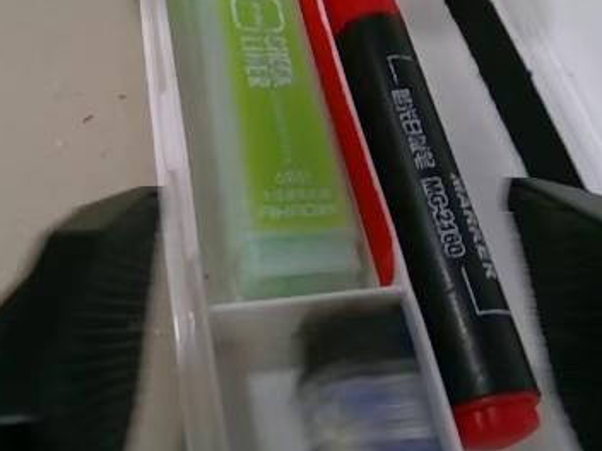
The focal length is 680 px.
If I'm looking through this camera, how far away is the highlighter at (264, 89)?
Around 5.6 in

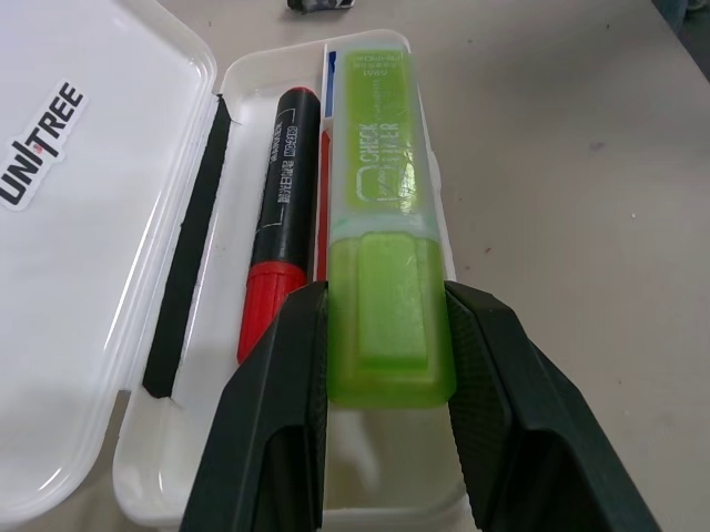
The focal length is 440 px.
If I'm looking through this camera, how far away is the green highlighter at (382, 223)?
Around 4.0 in

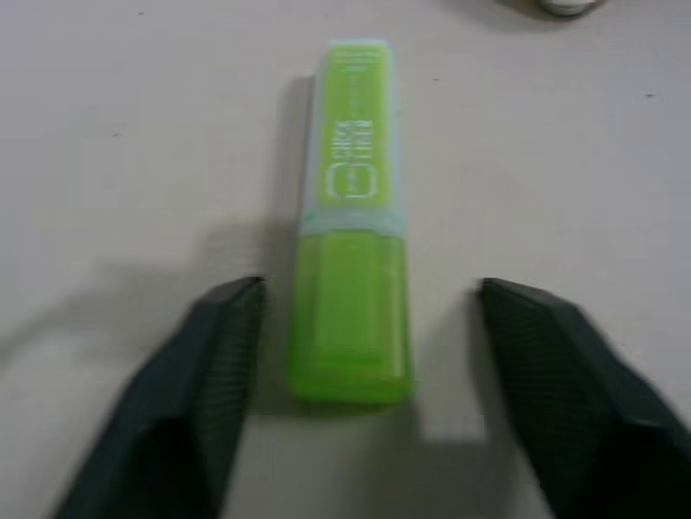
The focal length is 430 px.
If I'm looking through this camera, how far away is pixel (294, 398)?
Around 3.6 in

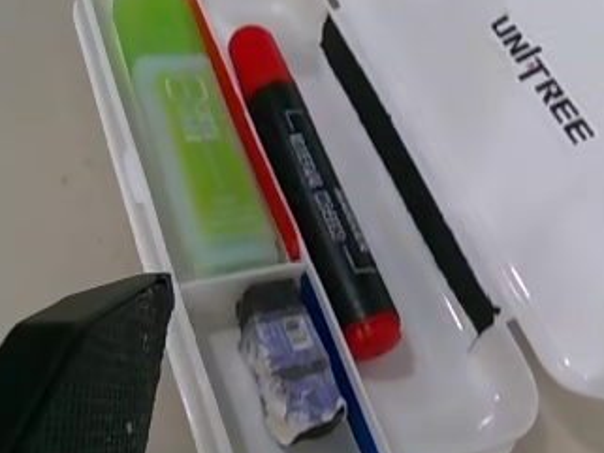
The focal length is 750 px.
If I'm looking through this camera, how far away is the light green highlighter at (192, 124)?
Around 9.1 in

